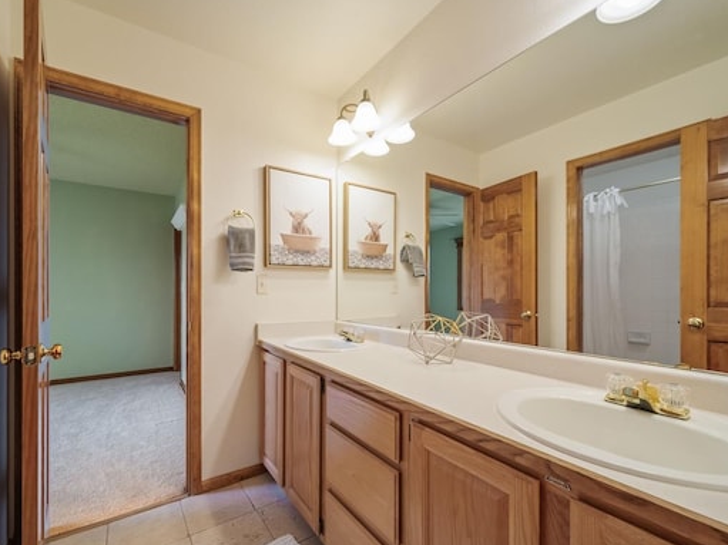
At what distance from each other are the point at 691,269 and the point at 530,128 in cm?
68

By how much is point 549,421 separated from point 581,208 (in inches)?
26.6

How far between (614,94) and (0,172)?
2.31 m

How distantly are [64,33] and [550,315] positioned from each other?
97.2 inches

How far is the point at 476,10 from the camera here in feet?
4.77

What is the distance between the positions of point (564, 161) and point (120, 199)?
16.1ft

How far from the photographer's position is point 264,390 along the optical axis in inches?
75.2

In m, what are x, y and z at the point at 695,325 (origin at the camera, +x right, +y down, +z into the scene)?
(0.85, 0.14, 0.90)

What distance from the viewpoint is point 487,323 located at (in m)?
1.41

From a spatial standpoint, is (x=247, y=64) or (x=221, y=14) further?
(x=247, y=64)

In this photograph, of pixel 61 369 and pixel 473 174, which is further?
pixel 61 369

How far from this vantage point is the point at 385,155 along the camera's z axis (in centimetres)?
204

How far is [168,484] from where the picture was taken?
1.79 meters

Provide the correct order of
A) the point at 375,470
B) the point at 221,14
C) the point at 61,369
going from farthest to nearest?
1. the point at 61,369
2. the point at 221,14
3. the point at 375,470

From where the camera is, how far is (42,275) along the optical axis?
1.07 meters

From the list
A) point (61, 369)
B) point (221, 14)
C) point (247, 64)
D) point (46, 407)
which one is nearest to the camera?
point (46, 407)

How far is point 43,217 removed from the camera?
1.10m

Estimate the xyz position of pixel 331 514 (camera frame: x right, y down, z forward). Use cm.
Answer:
(-13, 94, 123)

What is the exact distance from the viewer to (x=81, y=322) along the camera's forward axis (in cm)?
379

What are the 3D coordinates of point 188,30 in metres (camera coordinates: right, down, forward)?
(-0.94, -1.28, 1.72)

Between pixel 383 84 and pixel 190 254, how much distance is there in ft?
4.90

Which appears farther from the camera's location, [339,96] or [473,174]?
[339,96]

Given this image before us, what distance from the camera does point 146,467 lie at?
6.40 ft
